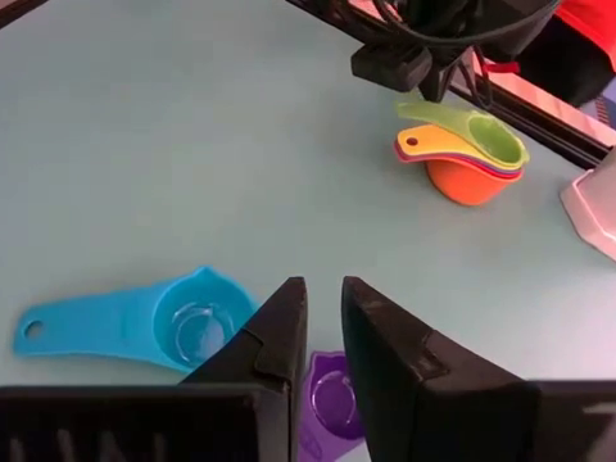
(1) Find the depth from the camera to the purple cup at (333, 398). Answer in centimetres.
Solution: 26.6 centimetres
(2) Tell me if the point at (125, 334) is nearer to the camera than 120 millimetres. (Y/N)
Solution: N
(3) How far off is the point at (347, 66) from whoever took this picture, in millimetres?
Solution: 500 millimetres
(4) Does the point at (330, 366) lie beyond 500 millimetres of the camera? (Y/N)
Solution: N
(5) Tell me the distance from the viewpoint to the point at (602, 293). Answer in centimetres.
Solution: 44.6 centimetres
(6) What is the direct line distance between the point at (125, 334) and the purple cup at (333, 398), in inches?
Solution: 5.2 inches
